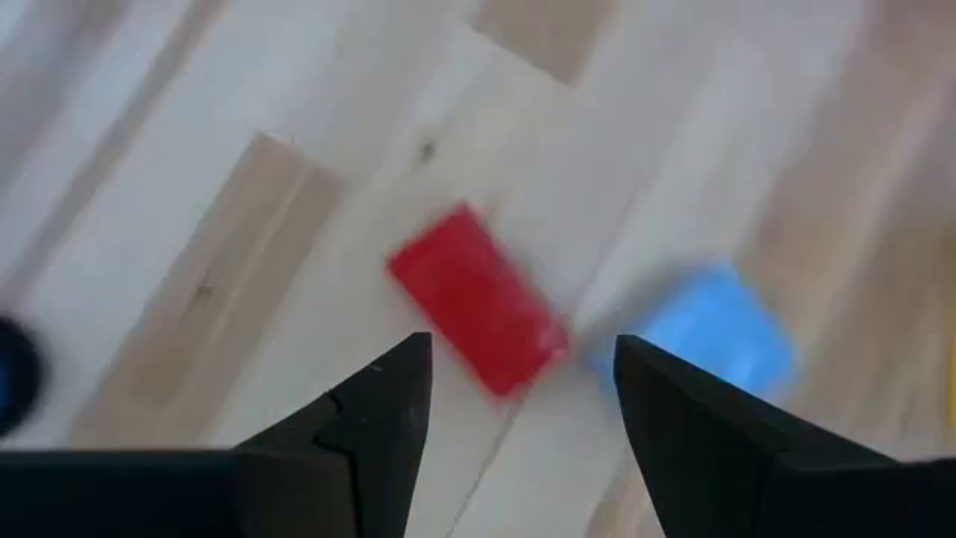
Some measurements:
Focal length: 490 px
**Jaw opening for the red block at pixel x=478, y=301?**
roughly 1.3 in

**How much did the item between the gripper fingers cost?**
The photo doesn't show what it cost.

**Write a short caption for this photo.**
A black gripper hovers above colourful pieces on a wooden surface.

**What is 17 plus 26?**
17 plus 26 is 43.

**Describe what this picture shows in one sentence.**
A blurry view past two black gripper fingers shows a red rectangular block and a blue block on a light wooden surface, with a dark round object partly visible at the left edge and something yellow at the right edge.

